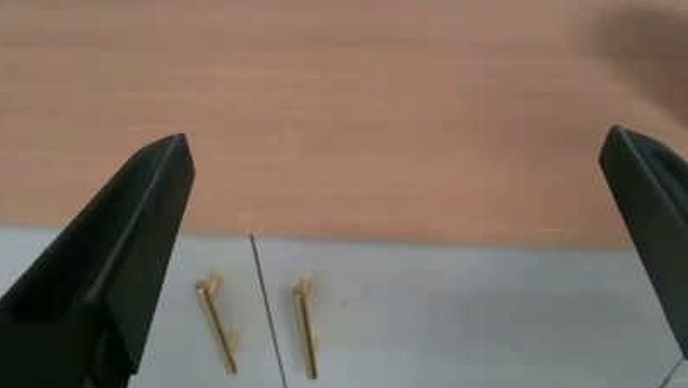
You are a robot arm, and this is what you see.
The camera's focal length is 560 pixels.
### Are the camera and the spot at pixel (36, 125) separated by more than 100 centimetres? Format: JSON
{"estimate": false}

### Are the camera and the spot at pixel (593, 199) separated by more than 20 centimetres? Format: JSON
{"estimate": true}

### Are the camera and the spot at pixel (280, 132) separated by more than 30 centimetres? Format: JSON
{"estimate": true}

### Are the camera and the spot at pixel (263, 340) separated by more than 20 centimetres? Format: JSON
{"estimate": true}

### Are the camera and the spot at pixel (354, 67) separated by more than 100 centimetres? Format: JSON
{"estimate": false}

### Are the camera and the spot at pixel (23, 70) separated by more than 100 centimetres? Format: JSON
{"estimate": false}

